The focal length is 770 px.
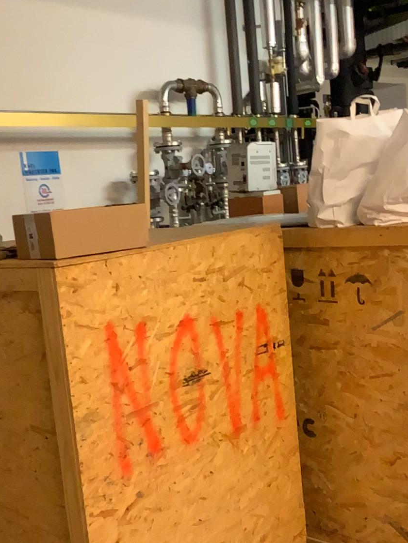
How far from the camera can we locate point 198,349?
2335 mm

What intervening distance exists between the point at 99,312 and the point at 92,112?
7.92 feet

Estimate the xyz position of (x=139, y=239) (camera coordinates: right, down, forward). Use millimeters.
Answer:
(-175, -86, 2126)

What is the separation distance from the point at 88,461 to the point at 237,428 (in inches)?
26.3

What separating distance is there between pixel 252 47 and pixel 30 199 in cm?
187

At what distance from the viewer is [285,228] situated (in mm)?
2733

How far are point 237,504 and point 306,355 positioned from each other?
63cm

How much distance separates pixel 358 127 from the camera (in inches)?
103

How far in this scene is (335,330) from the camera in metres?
2.77

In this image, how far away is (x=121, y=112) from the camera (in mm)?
4340

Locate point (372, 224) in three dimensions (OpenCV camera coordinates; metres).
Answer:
(0.57, -0.16, 2.61)

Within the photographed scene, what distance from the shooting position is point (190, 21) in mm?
4914

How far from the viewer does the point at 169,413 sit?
7.29 ft

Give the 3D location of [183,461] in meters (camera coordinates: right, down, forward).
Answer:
(-0.06, 0.57, 2.28)

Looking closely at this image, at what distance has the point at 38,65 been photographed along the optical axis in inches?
156

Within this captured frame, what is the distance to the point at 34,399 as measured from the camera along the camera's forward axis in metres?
2.06
